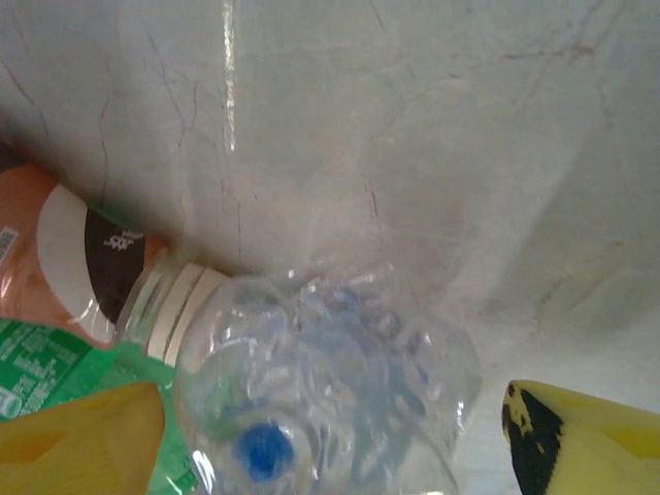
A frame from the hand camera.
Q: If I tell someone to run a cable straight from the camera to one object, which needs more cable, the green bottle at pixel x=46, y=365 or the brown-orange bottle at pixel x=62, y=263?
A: The green bottle.
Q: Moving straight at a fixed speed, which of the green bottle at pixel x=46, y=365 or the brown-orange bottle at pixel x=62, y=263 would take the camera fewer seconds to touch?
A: The brown-orange bottle.
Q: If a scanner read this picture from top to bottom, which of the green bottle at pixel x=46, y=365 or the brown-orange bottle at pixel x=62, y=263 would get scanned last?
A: The green bottle.
